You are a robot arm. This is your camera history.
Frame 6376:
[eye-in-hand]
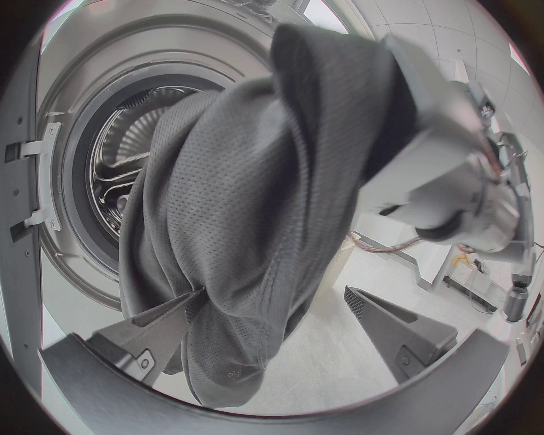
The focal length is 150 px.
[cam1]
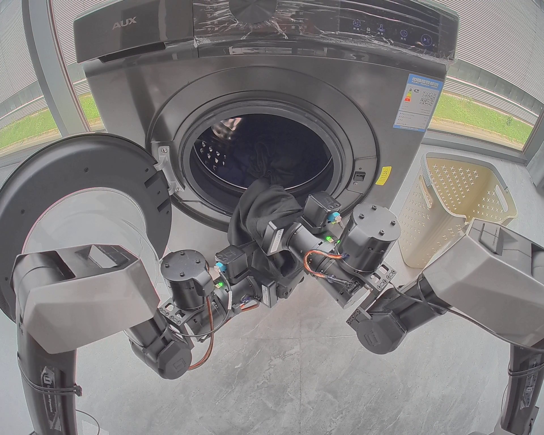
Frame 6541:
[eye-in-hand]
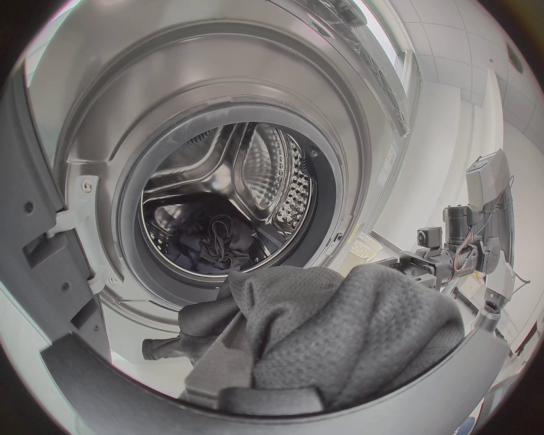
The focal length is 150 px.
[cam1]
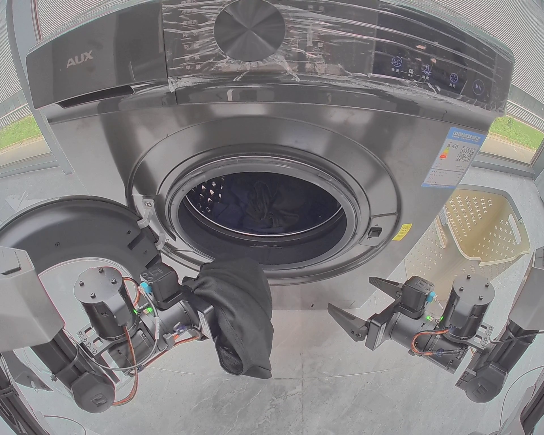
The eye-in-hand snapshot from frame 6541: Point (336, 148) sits 6.8 inches from the camera.
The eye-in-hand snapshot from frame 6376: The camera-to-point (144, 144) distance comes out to 11.5 inches.
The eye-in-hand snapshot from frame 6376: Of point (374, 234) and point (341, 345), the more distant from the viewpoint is point (374, 234).
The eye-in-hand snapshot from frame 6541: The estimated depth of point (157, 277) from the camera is 6.1 inches.
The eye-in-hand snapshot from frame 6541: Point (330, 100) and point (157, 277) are 12.2 inches apart.
